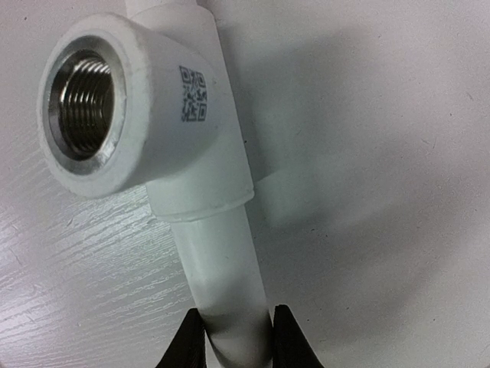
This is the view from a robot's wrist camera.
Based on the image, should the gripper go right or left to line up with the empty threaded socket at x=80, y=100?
left

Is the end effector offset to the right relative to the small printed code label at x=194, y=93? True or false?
true

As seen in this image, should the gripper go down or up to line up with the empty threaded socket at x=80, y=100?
up

